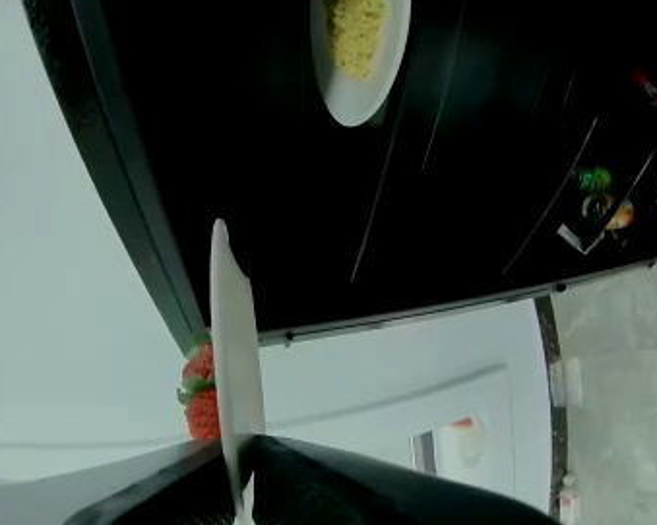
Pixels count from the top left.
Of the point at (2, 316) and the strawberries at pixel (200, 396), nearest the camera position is the strawberries at pixel (200, 396).
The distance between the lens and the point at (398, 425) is sixty-seven centimetres.
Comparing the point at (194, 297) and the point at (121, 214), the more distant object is the point at (194, 297).
